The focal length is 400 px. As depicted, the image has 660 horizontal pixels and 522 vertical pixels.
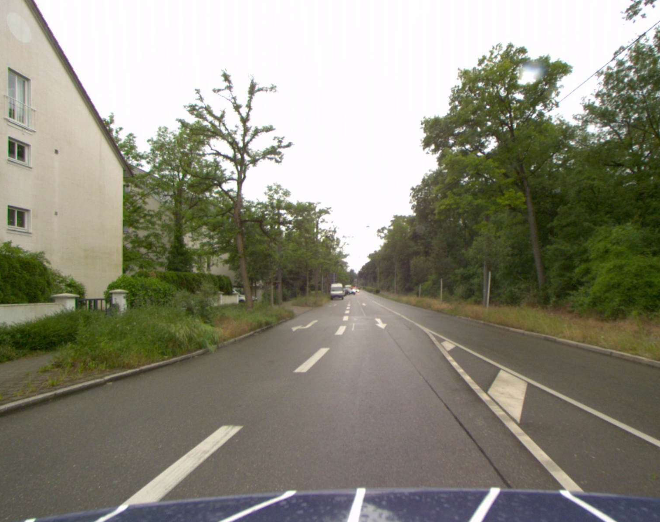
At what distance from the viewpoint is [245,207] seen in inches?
756

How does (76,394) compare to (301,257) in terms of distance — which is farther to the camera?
(301,257)

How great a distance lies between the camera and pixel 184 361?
937 cm

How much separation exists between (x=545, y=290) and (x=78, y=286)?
2716 centimetres

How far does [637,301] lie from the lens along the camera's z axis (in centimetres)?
1571

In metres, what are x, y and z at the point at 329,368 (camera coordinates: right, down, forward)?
(0.03, 2.28, 8.27)

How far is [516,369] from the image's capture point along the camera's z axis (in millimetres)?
7717

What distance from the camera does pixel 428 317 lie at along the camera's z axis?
2114cm

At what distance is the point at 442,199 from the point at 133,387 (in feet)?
80.6

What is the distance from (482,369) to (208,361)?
6.49 m

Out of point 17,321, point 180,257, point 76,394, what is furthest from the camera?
point 180,257

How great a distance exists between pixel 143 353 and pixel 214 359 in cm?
193

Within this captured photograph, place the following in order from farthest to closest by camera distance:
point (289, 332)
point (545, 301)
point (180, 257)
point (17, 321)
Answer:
point (180, 257) → point (545, 301) → point (289, 332) → point (17, 321)

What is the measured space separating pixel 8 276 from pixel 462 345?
40.5 feet

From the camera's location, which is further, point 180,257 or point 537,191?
point 537,191

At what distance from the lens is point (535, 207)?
3365 centimetres

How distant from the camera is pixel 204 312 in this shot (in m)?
13.3

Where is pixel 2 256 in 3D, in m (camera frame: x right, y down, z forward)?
(-8.35, -0.07, 11.04)

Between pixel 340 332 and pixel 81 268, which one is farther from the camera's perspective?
pixel 81 268

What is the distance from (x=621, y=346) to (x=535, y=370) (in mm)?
3340

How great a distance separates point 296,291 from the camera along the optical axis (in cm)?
5682

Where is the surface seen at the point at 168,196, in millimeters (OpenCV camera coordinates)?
(-12087, -4791, 31933)

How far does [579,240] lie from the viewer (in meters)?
24.3
